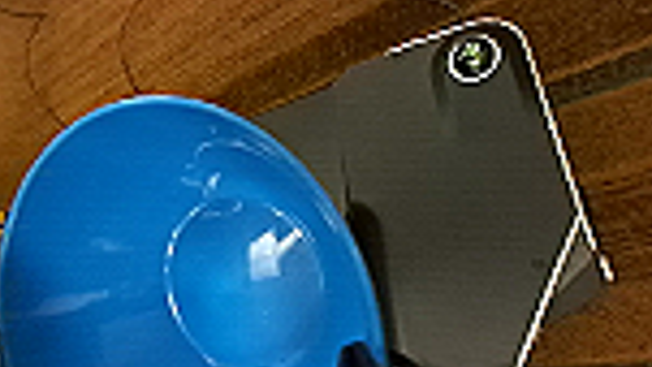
[INFO] the surface at x=511, y=144-the blue bowl seen at x=174, y=256 closer to camera: blue bowl seen at x=174, y=256
[INFO] nearest to cam (the surface at x=226, y=75|the surface at x=481, y=243): surface at x=481, y=243
[INFO] the surface at x=144, y=131 camera distance (meters): 0.159
[INFO] the surface at x=511, y=252 distance from lens (meters): 0.388
